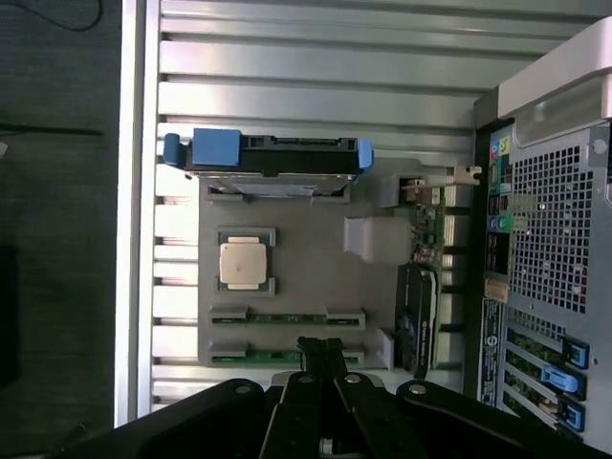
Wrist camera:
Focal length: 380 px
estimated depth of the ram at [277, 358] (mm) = 355
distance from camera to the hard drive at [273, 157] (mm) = 217
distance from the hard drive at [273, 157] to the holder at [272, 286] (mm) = 169
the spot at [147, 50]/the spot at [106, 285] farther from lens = spot at [106, 285]
